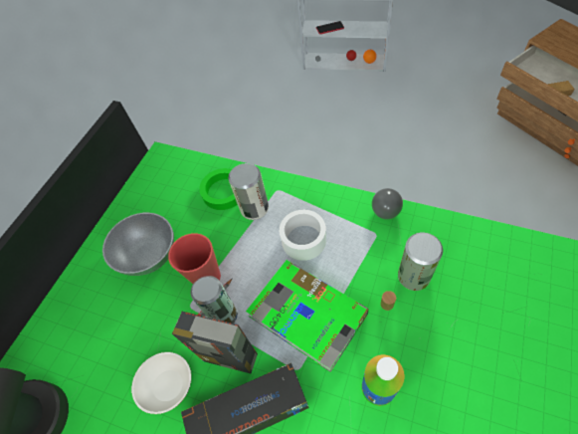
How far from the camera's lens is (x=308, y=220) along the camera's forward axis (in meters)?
0.88

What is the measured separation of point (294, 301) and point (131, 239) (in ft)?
1.29

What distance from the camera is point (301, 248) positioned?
81.7 cm

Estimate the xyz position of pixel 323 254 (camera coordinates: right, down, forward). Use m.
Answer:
(0.075, 0.080, 0.858)

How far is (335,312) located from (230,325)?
0.738 ft

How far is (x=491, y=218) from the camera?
1.92 meters

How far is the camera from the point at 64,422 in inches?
28.36

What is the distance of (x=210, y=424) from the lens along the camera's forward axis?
63.8 centimetres

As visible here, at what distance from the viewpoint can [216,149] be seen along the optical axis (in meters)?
2.35

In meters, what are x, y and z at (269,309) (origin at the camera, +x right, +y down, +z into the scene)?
(-0.037, 0.176, 0.774)

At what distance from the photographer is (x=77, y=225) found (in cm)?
98.4

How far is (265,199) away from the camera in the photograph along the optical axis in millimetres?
894

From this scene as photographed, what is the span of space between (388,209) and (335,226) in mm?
122

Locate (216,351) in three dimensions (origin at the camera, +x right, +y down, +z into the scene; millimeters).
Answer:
(-114, 214, 645)

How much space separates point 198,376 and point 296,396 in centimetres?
20.5

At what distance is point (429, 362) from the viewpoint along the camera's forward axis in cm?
71.2

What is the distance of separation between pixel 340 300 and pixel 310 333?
0.283ft
